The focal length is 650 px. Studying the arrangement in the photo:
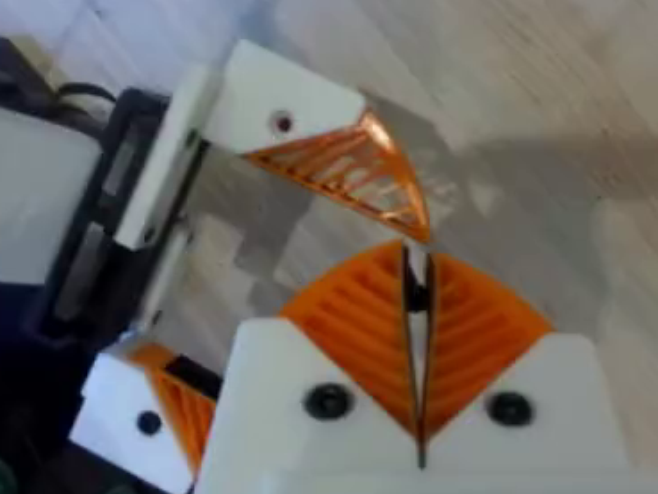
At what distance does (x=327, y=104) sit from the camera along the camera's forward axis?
0.236 metres

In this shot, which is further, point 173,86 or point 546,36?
point 173,86

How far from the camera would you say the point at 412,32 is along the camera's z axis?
402 millimetres

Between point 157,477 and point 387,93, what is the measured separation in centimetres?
25.7

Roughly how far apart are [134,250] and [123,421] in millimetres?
68

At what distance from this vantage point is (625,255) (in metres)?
0.395

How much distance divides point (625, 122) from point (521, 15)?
9.2cm

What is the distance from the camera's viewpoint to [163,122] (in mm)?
236

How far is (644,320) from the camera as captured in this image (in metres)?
0.399

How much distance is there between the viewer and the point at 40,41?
1.501 feet

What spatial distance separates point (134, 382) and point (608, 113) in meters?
0.305

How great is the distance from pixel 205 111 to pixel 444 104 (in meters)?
0.206

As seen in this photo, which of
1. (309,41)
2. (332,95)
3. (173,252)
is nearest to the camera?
(332,95)

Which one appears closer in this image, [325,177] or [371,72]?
[325,177]

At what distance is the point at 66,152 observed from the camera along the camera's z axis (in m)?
0.232

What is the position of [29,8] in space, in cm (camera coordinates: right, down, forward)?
(-19.7, -16.0, 45.5)

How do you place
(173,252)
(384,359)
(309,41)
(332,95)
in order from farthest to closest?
(309,41) > (173,252) > (332,95) > (384,359)

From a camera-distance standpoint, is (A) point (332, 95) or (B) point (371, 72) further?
(B) point (371, 72)

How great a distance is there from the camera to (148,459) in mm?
270

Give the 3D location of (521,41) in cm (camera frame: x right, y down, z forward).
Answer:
(11.9, -12.7, 38.8)

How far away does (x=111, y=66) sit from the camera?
449mm

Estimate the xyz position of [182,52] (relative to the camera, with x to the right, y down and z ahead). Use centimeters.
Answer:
(-9.4, -12.8, 43.7)

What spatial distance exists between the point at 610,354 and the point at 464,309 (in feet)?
0.942
